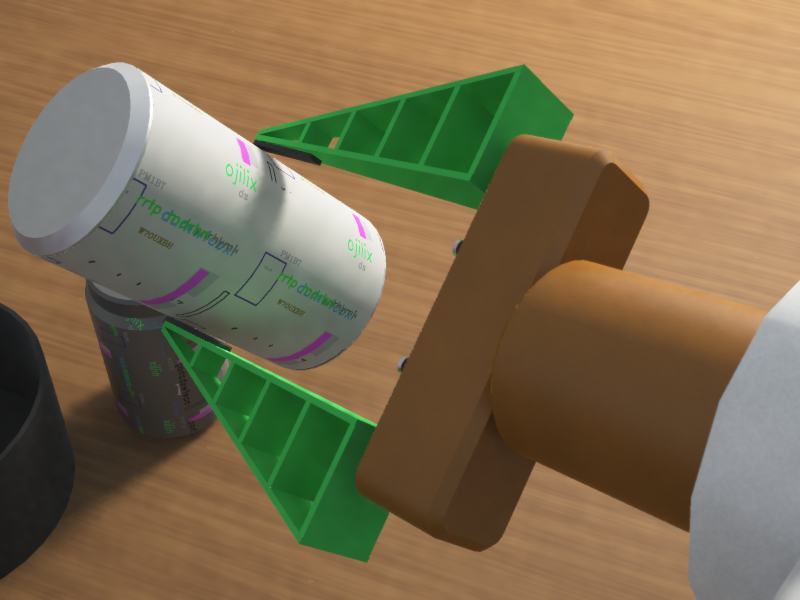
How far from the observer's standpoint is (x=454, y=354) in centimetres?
26.0

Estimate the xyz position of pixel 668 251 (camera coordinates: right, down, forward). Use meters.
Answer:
(0.212, -0.038, 0.827)

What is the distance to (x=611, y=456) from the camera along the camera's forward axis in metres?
0.222

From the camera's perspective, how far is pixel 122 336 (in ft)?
2.028

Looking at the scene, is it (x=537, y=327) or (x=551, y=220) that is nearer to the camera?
(x=537, y=327)

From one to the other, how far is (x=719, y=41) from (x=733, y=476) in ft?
3.068

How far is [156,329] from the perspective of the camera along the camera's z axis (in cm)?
61.3

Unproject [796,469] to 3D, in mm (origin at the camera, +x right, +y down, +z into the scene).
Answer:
(67, 28, 176)

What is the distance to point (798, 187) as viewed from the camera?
0.884 metres

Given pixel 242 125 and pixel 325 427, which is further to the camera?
pixel 242 125

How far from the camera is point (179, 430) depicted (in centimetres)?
68.5

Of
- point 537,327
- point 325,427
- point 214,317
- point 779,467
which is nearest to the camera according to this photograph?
point 779,467

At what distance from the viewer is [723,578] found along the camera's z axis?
0.190 m

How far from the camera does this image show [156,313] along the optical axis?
608mm

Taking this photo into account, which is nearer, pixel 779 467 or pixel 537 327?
pixel 779 467

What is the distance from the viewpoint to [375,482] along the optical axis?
0.261m

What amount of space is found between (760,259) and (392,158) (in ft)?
1.907

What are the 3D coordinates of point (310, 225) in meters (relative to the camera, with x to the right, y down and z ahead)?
(-0.031, -0.025, 0.358)

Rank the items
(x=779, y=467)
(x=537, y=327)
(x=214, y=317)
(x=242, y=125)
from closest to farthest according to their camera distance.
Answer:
(x=779, y=467) → (x=537, y=327) → (x=214, y=317) → (x=242, y=125)

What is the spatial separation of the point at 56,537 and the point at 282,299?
365 mm

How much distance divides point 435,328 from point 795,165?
72.9 cm

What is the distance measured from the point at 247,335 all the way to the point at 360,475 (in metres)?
0.114

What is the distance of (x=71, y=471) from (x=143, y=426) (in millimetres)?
52
